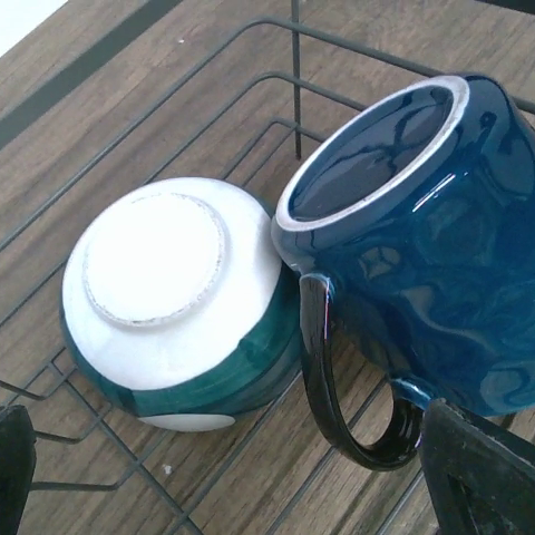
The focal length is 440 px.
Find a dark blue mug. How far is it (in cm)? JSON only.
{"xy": [424, 227], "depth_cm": 11.1}
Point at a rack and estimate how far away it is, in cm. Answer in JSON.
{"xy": [292, 127], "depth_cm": 28.9}
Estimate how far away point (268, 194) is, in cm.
26.8
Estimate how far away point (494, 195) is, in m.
0.11
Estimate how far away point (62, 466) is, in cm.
21.7
